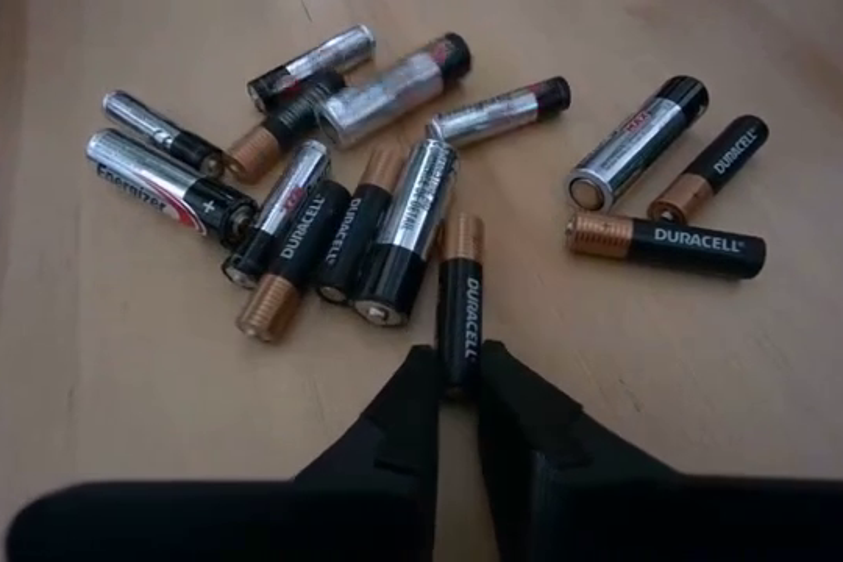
1. What size is the copper-ended battery at (x=726, y=255) along its longest edge (inches)?
approximately 1.7 inches
2. Depth estimate for the copper-ended battery at (x=726, y=255), please. Report lengths in inches.
approximately 4.4 inches
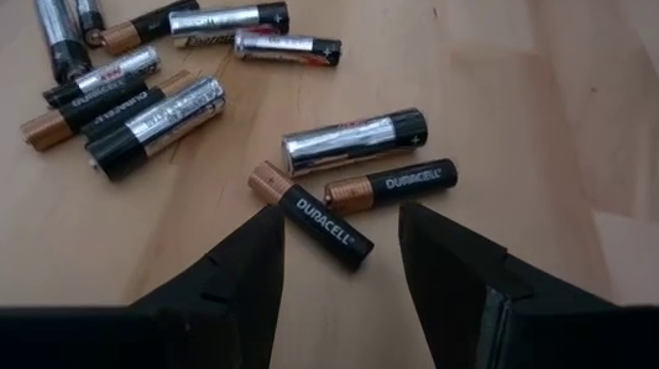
3. Depth estimate for the copper-ended battery at (x=355, y=194), please. Report lengths in inches.
approximately 4.9 inches
